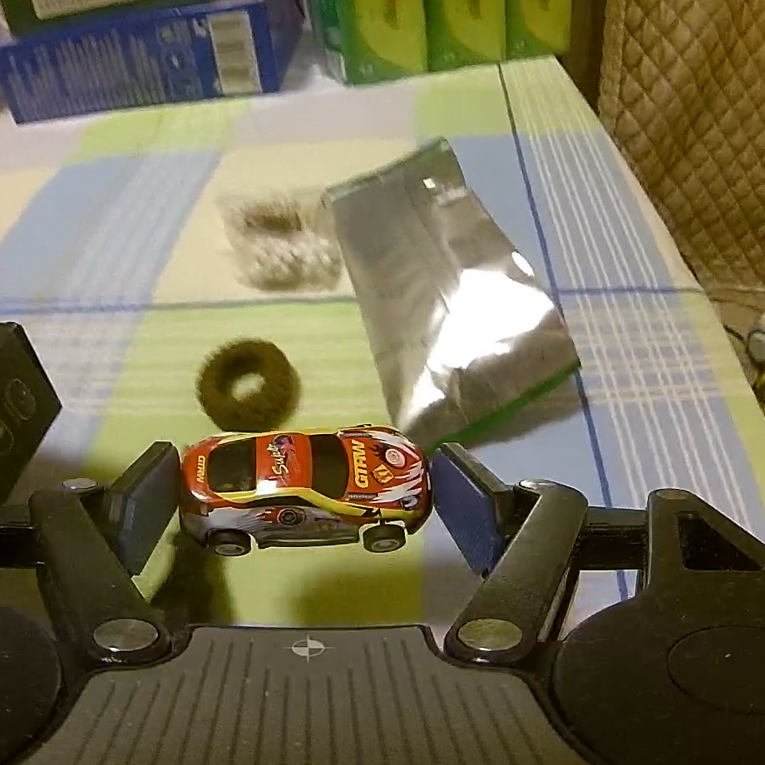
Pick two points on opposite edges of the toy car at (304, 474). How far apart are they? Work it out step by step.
Actual size ≈ 2.5 cm
Edges: (303, 433), (306, 544)
Size in the image = √((306 - 303)² + (544 - 433)²) = 111 px
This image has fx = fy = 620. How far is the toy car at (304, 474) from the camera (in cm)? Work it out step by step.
Depth = focal length × actual size / size in the image = 620 × 2.5 / 111 = 14.0 cm
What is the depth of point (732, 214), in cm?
66.7
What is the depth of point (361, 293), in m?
0.309
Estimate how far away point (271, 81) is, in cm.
52.6
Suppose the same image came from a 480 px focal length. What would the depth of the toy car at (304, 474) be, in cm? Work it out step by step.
Depth = focal length × actual size / size in the image = 480 × 2.5 / 111 = 10.8 cm
